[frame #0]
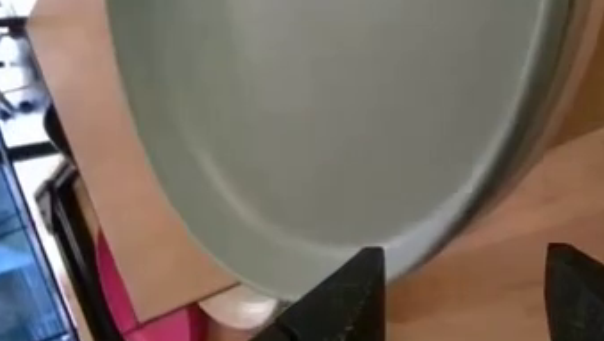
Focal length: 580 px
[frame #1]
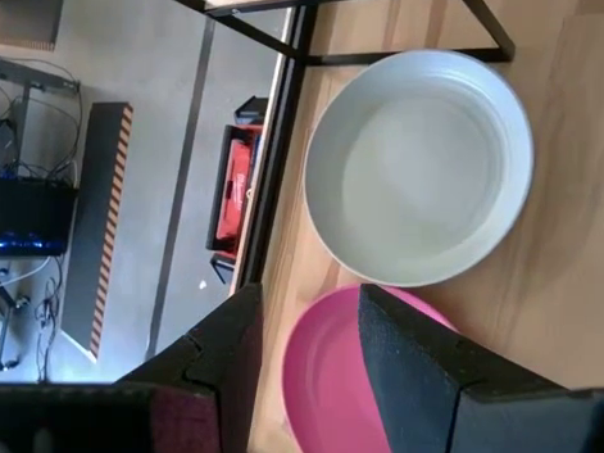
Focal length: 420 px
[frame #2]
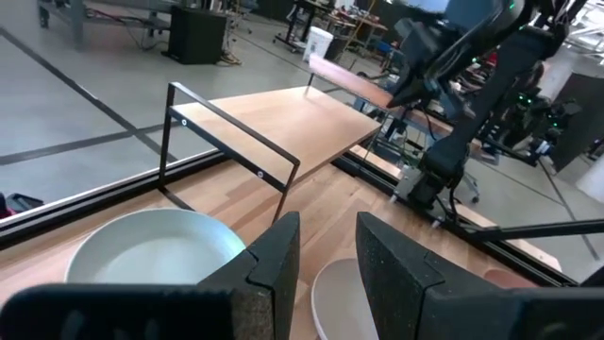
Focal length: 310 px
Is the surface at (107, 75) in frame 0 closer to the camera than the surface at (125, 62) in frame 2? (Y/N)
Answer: Y
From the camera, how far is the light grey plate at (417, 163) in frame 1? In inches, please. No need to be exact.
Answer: 14
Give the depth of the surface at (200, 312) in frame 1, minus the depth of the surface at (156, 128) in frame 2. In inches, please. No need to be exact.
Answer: -16
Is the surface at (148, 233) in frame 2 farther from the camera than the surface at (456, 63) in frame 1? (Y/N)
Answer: Y
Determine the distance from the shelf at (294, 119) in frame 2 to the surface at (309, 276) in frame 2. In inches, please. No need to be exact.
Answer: 10
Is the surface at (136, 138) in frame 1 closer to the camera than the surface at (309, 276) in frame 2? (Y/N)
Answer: N
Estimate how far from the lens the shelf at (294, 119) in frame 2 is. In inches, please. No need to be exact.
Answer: 21
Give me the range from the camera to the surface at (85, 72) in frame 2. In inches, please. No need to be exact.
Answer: 100
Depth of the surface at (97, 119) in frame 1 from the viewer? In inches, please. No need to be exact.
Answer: 97
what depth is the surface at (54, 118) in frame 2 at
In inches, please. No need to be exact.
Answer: 75
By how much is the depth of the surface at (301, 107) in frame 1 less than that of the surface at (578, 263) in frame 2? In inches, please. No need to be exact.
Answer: 84
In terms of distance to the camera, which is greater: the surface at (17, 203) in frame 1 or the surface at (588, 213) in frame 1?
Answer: surface at (17, 203) in frame 1
